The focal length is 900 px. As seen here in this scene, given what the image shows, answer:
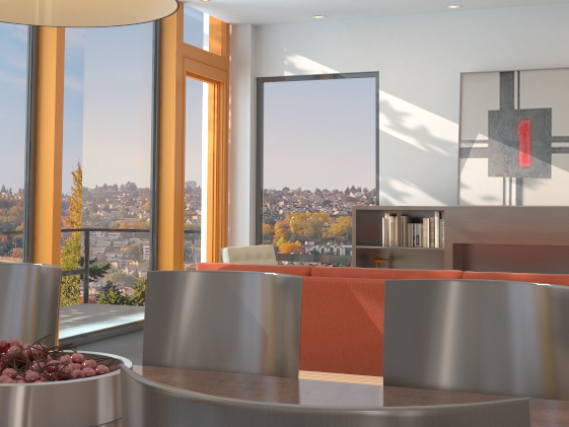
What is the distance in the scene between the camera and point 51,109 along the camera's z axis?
6.80 meters

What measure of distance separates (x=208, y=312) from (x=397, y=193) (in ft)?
22.5

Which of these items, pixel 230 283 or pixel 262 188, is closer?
pixel 230 283

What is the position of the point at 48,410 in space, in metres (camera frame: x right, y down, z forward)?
(-0.46, 0.38, 1.77)

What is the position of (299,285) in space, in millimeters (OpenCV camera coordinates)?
(40, 192, 2435)

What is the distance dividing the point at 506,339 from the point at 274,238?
7.59m

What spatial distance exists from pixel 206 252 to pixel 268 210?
0.86 metres

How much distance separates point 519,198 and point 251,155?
2.91 meters

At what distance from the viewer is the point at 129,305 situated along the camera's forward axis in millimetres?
8252

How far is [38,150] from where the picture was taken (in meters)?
6.84

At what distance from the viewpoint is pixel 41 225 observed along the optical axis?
6.83 metres

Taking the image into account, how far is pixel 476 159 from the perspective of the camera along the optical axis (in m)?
8.73

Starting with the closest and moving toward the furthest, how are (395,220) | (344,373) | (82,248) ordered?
(344,373), (82,248), (395,220)

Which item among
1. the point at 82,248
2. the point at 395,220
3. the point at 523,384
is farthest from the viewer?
the point at 395,220

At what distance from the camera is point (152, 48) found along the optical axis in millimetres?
8572

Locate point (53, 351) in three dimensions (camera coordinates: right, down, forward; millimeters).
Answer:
(-552, 328, 2165)

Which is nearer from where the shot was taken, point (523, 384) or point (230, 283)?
point (523, 384)

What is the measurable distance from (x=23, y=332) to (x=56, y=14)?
111 centimetres

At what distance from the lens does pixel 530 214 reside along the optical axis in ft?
26.9

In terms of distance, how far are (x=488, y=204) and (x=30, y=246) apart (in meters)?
4.28

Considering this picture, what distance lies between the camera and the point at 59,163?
6.85m

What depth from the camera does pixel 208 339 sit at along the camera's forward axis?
103 inches

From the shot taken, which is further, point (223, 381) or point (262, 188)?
point (262, 188)
